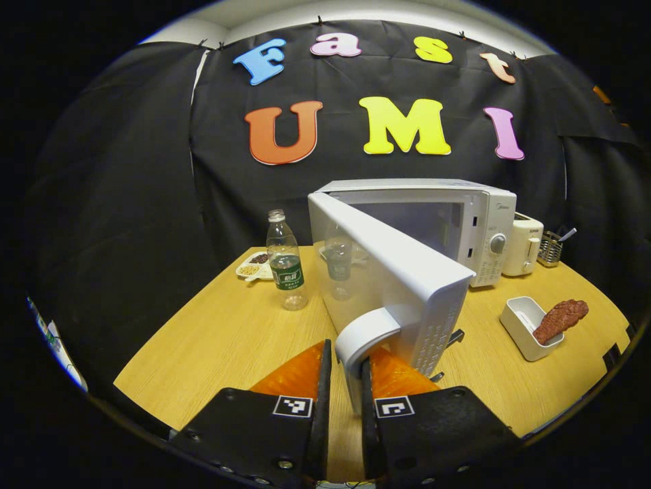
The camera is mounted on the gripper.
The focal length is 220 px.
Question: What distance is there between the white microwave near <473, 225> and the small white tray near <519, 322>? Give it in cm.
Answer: 22.9 cm

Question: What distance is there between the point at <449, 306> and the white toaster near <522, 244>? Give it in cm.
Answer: 47.1 cm

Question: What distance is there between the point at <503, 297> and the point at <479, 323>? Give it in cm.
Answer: 12.1 cm

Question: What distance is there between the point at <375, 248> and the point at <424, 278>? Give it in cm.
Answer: 4.4 cm

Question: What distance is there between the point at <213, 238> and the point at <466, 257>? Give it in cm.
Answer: 90.1 cm

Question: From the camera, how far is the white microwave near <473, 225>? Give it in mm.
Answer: 348 mm

